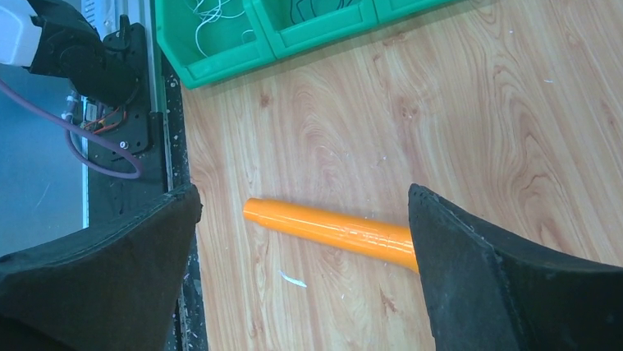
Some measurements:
- Sideways move to line up with the orange marker at column 374, row 239, please. I need it in m.
- Right: 0.061 m.
- Is the orange marker at column 374, row 239 still farther away than 0.05 m along the line the tool tip is pointing? Yes or no?
- Yes.
- Compute the distance from the fingertips to the green divided tray at column 316, row 2. I need it in m.
- 0.352 m.
